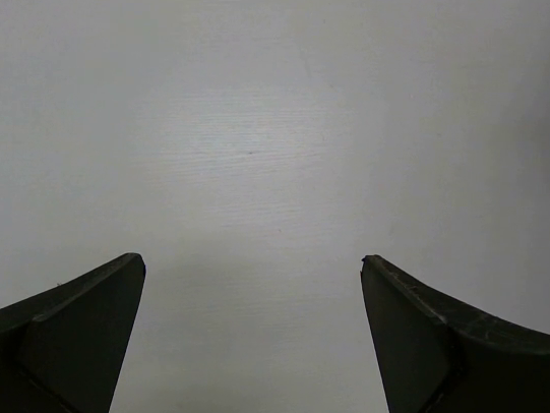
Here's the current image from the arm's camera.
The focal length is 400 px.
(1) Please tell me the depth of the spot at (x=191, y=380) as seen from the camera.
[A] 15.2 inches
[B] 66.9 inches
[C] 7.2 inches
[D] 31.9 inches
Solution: A
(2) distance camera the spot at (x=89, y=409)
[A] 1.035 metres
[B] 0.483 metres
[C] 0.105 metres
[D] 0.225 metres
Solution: C
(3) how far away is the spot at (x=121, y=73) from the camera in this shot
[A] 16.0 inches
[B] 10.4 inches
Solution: A
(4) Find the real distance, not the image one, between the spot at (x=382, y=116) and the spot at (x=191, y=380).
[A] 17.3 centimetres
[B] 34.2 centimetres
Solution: B
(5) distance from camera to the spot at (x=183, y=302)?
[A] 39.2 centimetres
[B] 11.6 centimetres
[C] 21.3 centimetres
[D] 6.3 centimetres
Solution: A
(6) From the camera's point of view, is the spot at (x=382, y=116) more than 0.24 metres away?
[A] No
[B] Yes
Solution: B
